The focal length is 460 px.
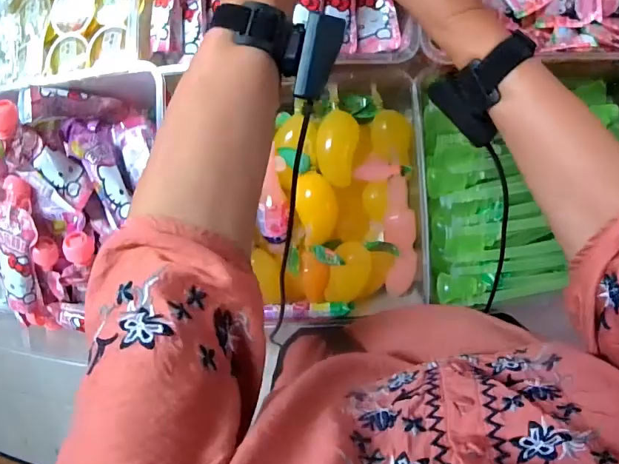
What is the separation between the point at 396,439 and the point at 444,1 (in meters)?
0.302

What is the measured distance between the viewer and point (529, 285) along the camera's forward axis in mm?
547

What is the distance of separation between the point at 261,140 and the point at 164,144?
74mm

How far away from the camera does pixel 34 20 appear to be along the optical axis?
0.454 m

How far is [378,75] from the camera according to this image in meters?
0.509

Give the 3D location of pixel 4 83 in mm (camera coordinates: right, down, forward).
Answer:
(-392, -162, 459)

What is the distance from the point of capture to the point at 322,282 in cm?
55.9

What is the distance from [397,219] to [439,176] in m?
0.073

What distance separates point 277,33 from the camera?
1.027 ft

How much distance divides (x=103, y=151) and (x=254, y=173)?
20.2cm

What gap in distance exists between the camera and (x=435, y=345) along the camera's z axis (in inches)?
15.95

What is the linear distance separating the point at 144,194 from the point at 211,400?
0.139 meters

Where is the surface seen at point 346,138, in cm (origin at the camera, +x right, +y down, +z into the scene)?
(4.3, -11.0, 52.7)

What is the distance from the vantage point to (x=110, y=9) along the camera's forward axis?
456 millimetres

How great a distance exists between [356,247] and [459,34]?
0.996ft

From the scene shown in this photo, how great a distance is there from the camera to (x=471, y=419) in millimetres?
235

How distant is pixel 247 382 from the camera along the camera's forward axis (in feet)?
0.929

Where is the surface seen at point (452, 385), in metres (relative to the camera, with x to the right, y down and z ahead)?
(0.087, 0.101, 0.269)
